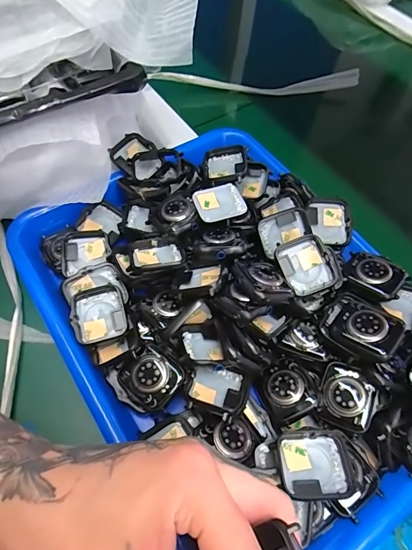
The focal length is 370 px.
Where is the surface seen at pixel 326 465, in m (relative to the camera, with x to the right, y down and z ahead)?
(0.074, 0.116, 0.228)

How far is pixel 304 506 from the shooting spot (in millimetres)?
224

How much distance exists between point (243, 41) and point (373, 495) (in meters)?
0.881

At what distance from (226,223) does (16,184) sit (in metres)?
0.175

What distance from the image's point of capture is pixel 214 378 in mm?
260

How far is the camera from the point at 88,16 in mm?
232

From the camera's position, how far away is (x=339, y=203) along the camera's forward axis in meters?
0.314

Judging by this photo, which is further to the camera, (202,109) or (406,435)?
(202,109)

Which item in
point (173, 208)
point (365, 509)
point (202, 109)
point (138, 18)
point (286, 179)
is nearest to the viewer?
point (365, 509)

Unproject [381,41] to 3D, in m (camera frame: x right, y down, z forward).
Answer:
(0.309, -0.413, 0.660)

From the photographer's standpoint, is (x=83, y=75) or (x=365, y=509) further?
(x=83, y=75)

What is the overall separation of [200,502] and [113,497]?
3.3 cm

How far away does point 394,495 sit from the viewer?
0.737ft

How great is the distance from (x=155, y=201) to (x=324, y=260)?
0.148 m

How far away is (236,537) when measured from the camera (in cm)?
13.6

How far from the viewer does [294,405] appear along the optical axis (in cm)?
24.9

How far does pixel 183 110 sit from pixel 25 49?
265 mm

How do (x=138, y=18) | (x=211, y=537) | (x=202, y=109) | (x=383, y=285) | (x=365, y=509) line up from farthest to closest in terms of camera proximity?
(x=202, y=109) > (x=383, y=285) > (x=138, y=18) > (x=365, y=509) > (x=211, y=537)

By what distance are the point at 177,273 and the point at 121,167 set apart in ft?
0.395

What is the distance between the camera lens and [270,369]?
0.888ft

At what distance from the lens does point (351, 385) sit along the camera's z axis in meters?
0.250

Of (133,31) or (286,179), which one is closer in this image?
(133,31)

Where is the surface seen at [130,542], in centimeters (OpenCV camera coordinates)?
(-2.7, 9.7, 13.5)
